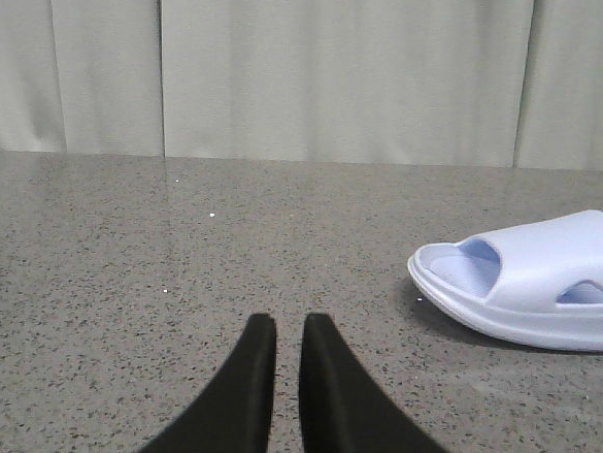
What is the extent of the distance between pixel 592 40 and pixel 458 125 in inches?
6.80

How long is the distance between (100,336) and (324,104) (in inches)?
16.54

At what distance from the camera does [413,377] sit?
265mm

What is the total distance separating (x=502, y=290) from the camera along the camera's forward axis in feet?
0.930

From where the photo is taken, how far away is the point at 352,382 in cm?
8.5

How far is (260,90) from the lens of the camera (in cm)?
60.7

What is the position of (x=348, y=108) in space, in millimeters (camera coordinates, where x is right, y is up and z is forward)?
(59, 145, 624)

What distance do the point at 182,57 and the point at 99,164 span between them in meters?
0.160

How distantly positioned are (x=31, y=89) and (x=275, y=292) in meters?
0.465

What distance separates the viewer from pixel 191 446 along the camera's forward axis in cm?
6.6

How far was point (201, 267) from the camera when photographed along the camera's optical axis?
365 mm

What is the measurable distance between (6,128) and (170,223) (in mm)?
344

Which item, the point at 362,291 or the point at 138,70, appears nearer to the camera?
the point at 362,291

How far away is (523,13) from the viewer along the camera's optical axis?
576 mm

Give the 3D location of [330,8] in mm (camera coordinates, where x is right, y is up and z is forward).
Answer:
(33, 250, 579)

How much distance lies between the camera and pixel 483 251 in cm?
34.2

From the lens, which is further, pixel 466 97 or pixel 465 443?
pixel 466 97

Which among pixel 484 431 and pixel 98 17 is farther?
pixel 98 17

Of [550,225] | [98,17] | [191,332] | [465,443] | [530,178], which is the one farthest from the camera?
[530,178]

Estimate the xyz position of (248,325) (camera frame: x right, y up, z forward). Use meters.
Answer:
(-0.011, -0.020, 0.105)

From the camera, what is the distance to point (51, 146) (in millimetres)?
639

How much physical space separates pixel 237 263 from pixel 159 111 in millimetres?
319

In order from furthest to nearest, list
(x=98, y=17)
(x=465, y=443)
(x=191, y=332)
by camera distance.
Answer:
(x=98, y=17) → (x=191, y=332) → (x=465, y=443)
